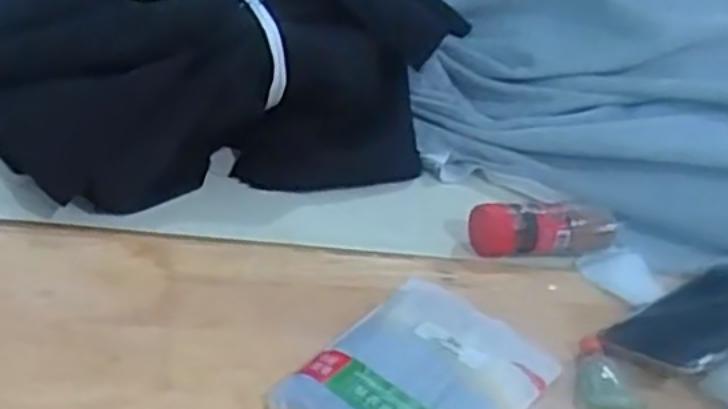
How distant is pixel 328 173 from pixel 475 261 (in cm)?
14.8

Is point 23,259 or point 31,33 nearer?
point 23,259

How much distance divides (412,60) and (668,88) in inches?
8.70

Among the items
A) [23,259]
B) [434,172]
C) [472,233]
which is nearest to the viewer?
[23,259]

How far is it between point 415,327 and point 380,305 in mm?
32

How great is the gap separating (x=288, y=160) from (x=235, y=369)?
0.842 ft

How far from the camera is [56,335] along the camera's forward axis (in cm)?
52.3

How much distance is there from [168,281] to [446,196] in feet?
0.925

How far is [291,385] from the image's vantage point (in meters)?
0.523

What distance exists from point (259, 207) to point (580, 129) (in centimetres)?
29.1

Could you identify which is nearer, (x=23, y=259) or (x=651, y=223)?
(x=23, y=259)

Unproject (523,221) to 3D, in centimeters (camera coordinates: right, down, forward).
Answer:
(12.0, 1.2, 69.2)

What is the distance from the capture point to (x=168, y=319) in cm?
55.2

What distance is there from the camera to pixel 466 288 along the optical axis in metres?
0.646

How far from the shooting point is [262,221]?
2.265ft

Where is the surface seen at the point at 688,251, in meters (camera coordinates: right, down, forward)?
(0.263, 0.036, 0.763)

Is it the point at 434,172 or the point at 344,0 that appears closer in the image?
the point at 344,0

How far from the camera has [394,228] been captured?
708 millimetres

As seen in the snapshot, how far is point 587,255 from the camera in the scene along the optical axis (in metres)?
0.712

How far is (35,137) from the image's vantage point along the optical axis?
65.4 centimetres

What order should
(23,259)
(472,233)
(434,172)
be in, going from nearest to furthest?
(23,259), (472,233), (434,172)

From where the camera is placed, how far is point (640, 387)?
0.592 meters

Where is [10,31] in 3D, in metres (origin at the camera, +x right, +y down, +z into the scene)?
(-0.336, -0.164, 0.743)
